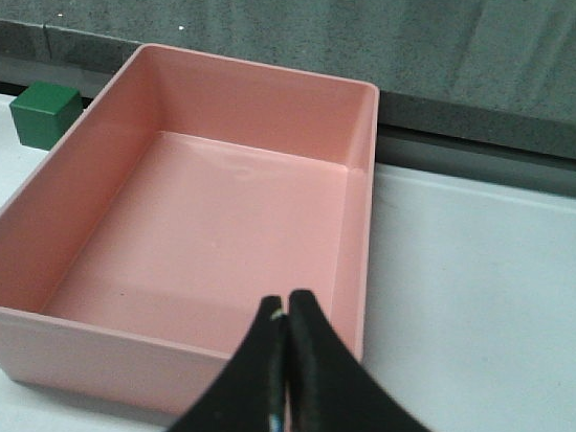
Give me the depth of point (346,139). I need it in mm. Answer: 546
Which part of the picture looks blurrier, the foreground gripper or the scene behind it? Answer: The foreground gripper
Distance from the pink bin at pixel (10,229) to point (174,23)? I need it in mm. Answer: 316
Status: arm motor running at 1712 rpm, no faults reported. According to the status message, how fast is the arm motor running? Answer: The arm motor is running at 1712 rpm.
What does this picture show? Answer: A dark gripper is in front of an empty pink bin on a white surface, with a small green block to the left and a grey ledge behind.
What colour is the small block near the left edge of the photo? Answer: Green
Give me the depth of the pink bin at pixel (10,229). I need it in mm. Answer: 343
